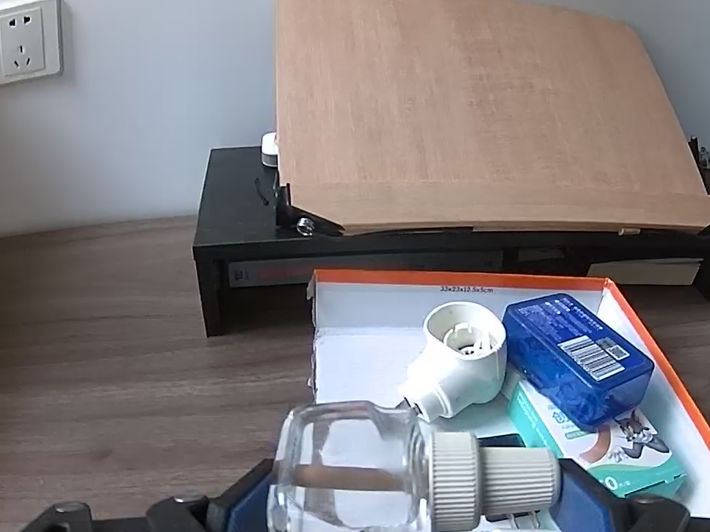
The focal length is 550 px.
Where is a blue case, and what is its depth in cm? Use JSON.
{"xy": [594, 376], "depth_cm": 29.6}
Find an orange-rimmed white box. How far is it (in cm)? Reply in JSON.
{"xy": [369, 316], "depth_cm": 40.4}
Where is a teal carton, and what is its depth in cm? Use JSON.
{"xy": [626, 455], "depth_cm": 29.6}
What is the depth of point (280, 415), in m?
0.339
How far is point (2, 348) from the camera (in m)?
0.346
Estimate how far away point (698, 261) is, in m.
0.511
